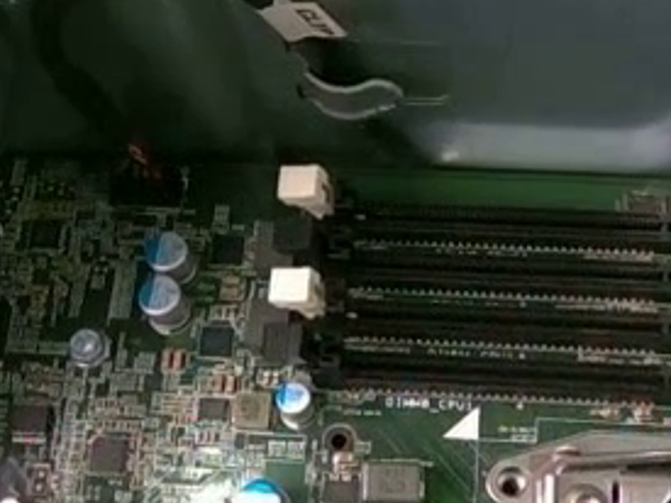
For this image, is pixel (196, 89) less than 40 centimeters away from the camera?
Yes.
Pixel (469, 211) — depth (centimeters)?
19.0 centimeters.
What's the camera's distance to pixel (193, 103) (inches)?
7.4 inches.
